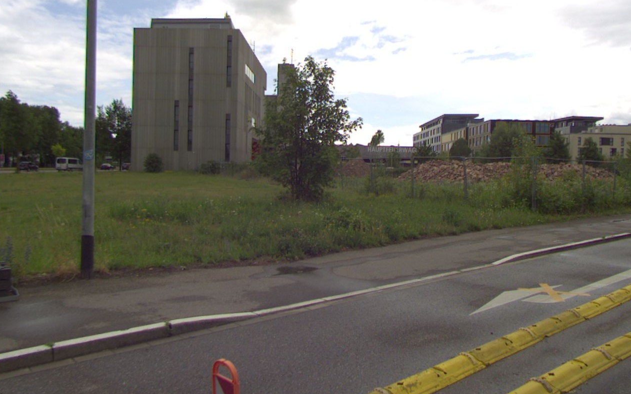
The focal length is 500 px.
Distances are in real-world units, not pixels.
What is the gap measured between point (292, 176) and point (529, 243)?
9353mm

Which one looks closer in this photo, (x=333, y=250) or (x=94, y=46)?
(x=94, y=46)

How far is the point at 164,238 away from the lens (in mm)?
8614

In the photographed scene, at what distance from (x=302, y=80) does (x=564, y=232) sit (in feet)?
32.6

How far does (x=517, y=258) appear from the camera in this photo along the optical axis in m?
9.05

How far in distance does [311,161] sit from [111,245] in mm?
10433

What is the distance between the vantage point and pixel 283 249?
864 cm

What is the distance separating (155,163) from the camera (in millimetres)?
77153

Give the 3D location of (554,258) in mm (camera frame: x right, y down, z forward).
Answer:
(4380, 1085, 9207)

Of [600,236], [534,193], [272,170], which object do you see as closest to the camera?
[600,236]

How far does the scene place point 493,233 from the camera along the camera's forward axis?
11.9 metres

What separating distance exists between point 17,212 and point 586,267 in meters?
14.8

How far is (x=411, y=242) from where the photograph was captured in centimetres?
1037

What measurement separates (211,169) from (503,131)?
44.6 m

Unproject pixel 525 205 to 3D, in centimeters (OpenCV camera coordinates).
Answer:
(661, 26, 1577)

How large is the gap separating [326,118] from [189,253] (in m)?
10.8

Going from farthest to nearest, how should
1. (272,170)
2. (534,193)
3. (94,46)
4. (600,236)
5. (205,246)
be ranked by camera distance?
(272,170) → (534,193) → (600,236) → (205,246) → (94,46)

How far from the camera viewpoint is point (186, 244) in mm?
8369

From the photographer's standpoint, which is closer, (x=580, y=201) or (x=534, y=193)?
(x=534, y=193)

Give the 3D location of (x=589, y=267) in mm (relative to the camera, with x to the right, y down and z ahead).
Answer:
(4542, 1120, 8333)

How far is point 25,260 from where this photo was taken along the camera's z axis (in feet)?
23.0

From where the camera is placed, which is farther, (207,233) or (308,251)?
(207,233)

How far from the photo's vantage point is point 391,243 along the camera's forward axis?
10143 millimetres
